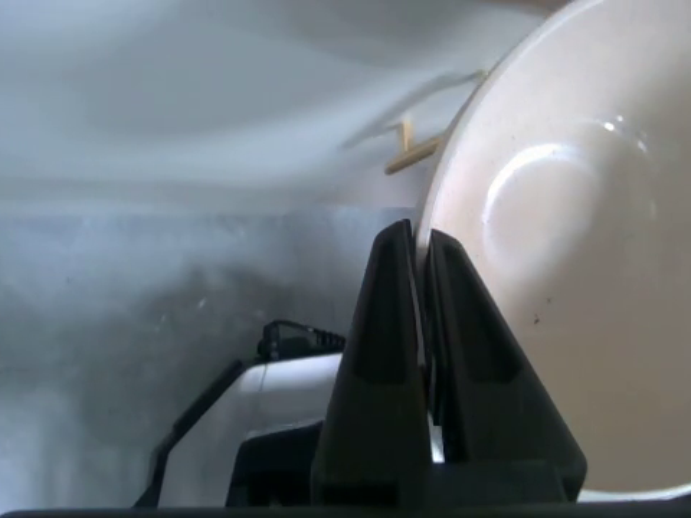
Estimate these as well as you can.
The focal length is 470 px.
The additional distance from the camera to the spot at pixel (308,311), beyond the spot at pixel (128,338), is 4.8 inches.
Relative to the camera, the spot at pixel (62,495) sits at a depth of 30.1 inches.
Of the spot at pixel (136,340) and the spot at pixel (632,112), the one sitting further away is the spot at pixel (136,340).
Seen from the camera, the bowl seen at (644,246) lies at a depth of 7.0 inches.
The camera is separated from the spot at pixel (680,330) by 6.6 inches.
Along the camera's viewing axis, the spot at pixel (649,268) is 7.0 inches out.
